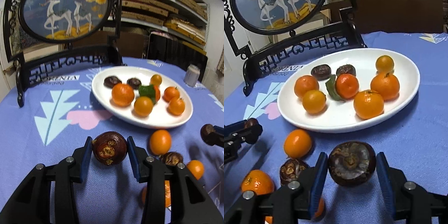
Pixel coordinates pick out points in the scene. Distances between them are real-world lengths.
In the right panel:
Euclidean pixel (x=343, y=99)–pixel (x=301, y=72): 14.5 cm
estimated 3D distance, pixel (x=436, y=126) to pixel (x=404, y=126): 4.6 cm
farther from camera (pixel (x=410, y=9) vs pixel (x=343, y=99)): pixel (x=410, y=9)
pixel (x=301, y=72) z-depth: 34.2 cm
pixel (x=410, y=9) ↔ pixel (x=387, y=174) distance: 110.4 cm
